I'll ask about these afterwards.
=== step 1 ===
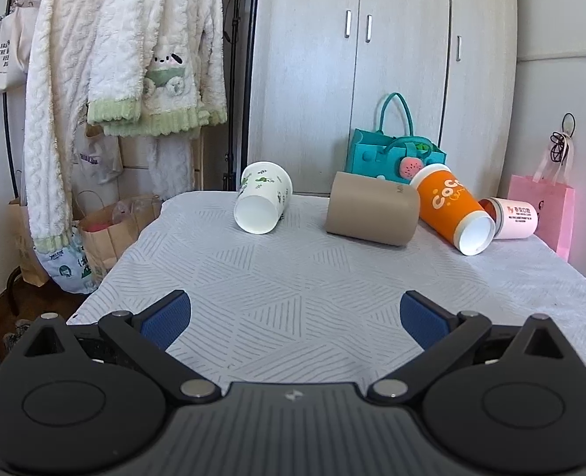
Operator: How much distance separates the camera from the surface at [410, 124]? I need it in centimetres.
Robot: About 102.6 cm
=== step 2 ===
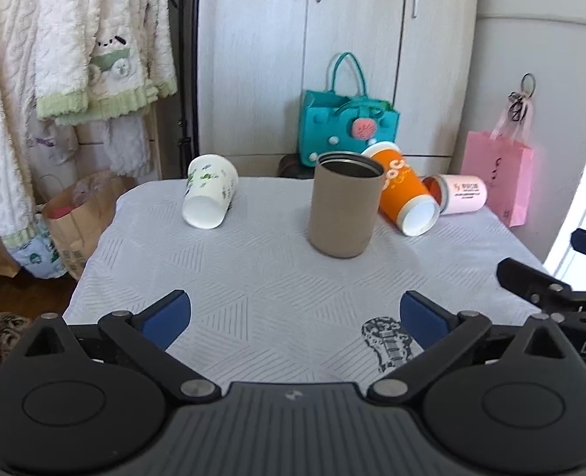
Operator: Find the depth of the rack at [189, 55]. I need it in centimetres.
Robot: About 87.0 cm
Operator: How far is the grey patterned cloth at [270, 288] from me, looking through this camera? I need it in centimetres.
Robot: About 32.7 cm
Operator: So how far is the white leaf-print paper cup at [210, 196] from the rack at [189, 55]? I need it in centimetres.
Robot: About 75.0 cm
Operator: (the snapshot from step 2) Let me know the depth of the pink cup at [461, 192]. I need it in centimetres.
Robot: About 45.3 cm
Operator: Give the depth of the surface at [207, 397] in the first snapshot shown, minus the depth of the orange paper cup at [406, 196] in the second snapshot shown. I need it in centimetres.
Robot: -34.7 cm
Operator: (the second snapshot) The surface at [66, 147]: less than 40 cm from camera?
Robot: No
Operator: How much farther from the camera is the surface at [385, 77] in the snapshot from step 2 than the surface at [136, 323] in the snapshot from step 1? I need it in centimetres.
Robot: 94.4 cm
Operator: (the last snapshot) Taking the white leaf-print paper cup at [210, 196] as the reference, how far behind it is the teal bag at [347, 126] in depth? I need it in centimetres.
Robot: About 54.1 cm
